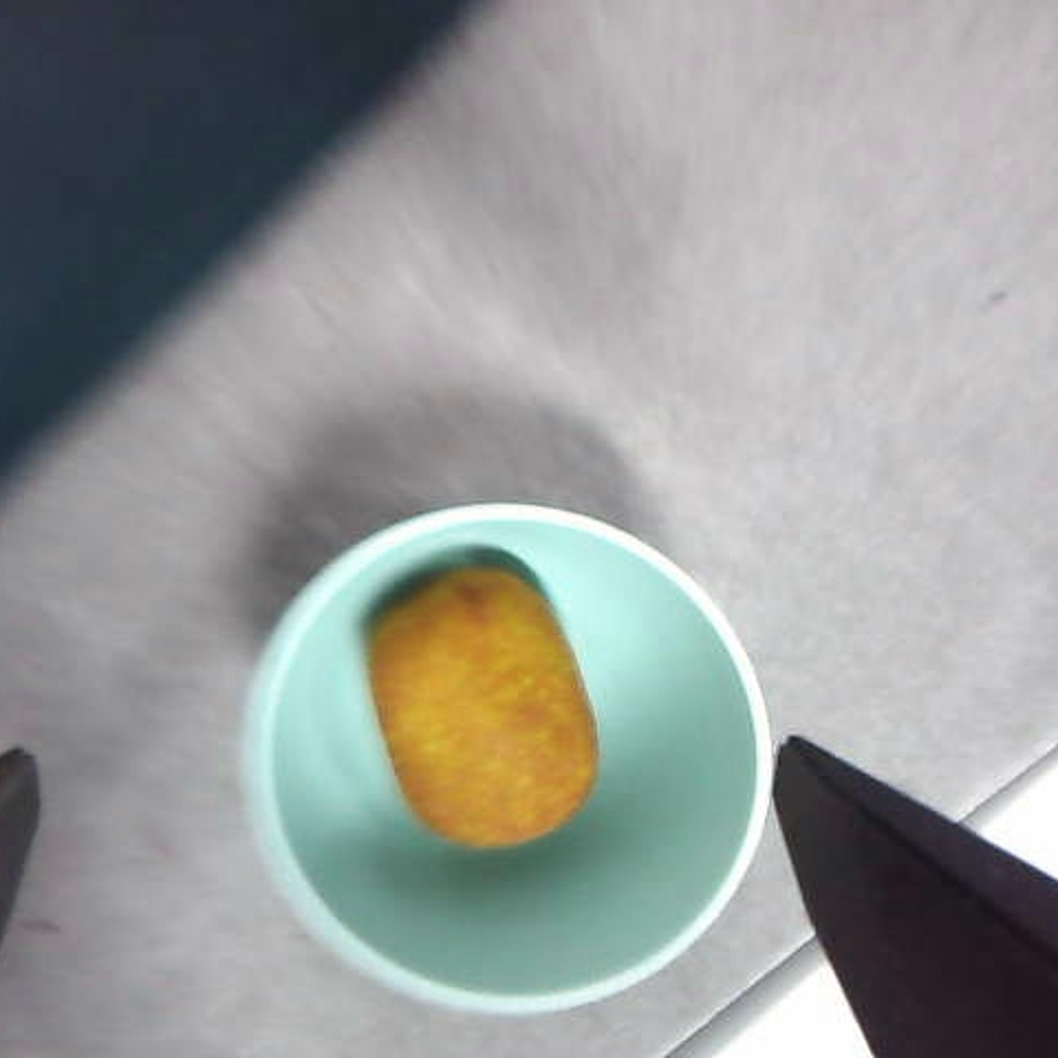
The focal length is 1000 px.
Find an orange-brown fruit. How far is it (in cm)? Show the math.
Pixel: (474, 677)
Edges: (441, 573), (524, 840)
Apparent size = sqrt((524 - 441)**2 + (840 - 573)**2) = 280 px
True size ~ 7.2 cm
Depth = focal length * true size / apparent size = 1000 * 7.2 / 280 = 25.7 cm
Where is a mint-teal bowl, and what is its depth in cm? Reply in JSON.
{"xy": [549, 924], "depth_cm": 26.3}
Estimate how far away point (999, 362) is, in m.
0.278
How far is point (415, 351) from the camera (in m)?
0.285
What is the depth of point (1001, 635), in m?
0.286
